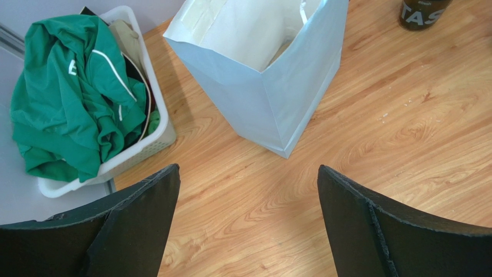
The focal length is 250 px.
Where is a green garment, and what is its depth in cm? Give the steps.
Pixel: (69, 98)
Edges: (44, 19), (101, 163)
Apparent span = √((101 - 44)² + (163 - 19)²) = 155 px
Physical span ≈ 23.7 cm
Distance = focal length · physical span / apparent span = 250 · 23.7 / 155 = 38.2 cm
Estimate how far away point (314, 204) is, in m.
0.409
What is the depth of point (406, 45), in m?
0.460
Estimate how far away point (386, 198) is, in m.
0.095
